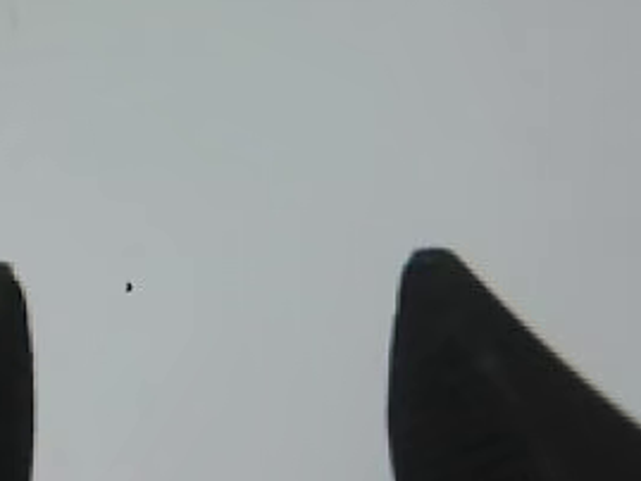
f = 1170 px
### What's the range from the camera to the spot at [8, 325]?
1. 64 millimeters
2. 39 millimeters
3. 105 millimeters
3. 105 millimeters

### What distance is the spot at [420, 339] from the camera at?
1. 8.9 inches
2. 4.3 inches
2. 4.3 inches

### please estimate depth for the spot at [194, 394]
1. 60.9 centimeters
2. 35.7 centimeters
2. 35.7 centimeters

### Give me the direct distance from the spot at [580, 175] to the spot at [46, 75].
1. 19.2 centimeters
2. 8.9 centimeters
1. 19.2 centimeters

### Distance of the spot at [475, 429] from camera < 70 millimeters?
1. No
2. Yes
1. No

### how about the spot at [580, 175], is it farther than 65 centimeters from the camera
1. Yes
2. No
2. No

